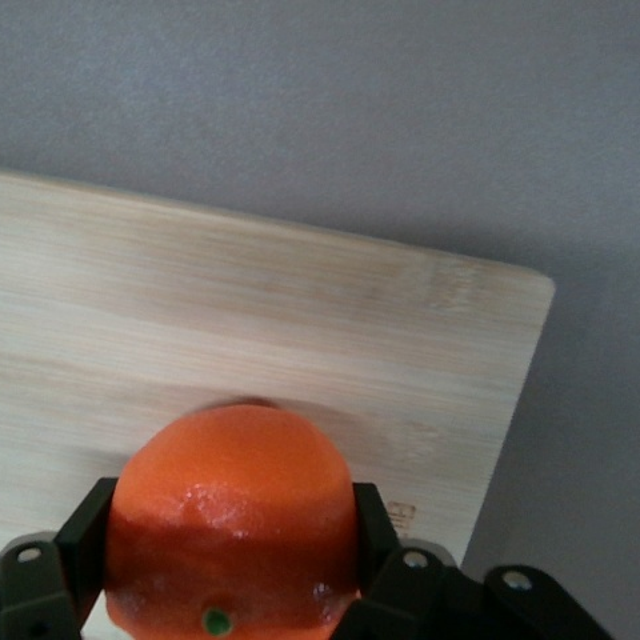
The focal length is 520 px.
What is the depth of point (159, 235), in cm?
15.5
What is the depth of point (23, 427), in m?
0.174
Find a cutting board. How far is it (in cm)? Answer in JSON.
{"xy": [32, 323], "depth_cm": 16.4}
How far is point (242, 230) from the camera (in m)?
0.154
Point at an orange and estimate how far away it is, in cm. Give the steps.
Location: (231, 543)
Edges: (110, 522), (355, 522)
Size in the image = 355 - 110 = 245 px
True size ≈ 6.4 cm
Distance = focal length × true size / size in the image = 520 × 6.4 / 245 = 13.6 cm
